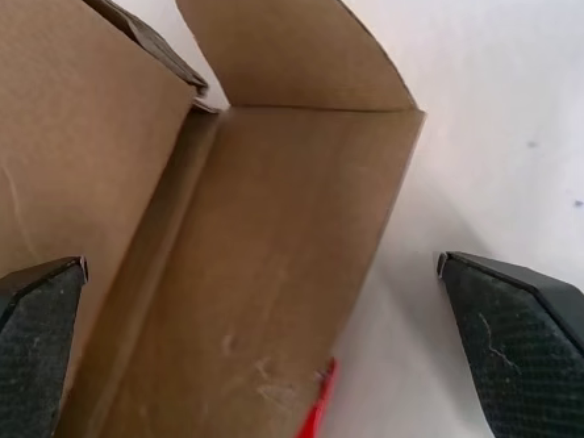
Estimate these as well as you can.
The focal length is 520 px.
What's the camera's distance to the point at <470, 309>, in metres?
0.092 m
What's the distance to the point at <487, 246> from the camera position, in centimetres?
10.6 cm
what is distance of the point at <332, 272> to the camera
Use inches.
3.9 in
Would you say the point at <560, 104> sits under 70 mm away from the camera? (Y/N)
N
